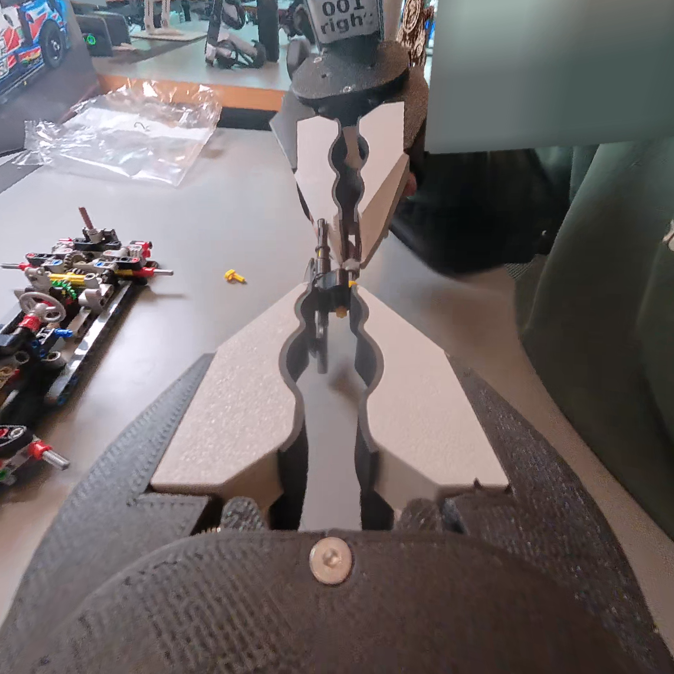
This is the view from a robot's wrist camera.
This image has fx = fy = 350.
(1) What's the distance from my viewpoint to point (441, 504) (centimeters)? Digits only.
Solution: 6.5
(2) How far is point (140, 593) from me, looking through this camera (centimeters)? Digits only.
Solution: 4.8
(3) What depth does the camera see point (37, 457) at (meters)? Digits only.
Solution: 0.180
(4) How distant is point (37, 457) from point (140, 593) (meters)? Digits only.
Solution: 0.184
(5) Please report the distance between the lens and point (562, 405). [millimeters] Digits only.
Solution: 247
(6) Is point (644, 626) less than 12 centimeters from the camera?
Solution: yes
